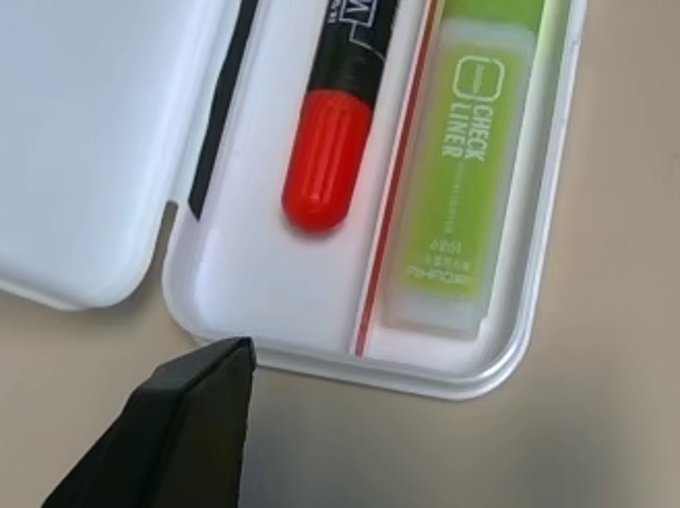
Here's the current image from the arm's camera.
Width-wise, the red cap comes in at 1.6 cm.
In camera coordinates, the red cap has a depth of 19.6 cm.
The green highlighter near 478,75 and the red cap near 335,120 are 3.8 cm apart.
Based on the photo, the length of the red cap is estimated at 3.5 cm.
